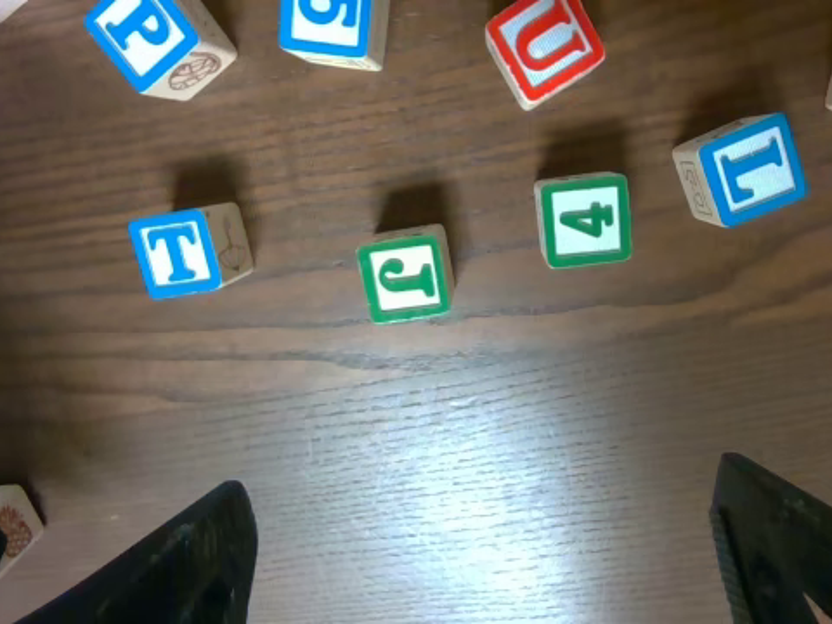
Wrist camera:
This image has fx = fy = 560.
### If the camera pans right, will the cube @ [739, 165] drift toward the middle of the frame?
yes

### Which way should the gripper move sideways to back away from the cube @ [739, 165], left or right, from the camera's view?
left

